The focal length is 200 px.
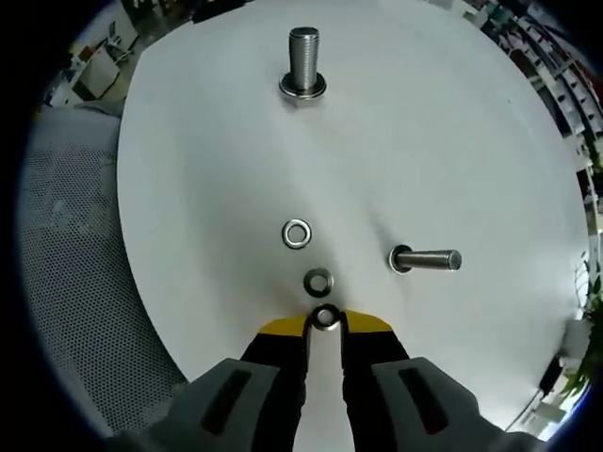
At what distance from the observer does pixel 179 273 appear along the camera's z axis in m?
0.121

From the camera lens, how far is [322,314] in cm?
12.2

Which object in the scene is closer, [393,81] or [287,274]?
[287,274]

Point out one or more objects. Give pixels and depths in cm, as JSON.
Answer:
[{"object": "slimmer bolt", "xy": [426, 260], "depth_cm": 9.1}, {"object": "white table", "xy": [188, 188], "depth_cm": 12.9}, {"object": "large threaded stud", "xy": [303, 62], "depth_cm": 10.2}, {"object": "washer", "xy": [325, 317], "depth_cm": 12.1}]

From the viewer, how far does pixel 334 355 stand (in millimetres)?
119

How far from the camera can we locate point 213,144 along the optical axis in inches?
5.32

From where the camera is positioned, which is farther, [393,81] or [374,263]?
[393,81]

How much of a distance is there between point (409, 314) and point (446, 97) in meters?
0.234

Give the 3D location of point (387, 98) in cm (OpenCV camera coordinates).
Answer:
(6.8, -11.9, 15.0)

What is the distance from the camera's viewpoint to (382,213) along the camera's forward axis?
0.134 meters

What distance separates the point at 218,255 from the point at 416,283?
0.143 meters

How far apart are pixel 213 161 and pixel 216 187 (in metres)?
0.023

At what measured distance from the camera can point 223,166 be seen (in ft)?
0.436

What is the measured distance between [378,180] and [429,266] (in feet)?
0.242

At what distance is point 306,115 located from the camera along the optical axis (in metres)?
0.142

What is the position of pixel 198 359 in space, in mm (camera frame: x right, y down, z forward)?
(-93, 107, 112)

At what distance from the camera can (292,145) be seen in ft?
0.451
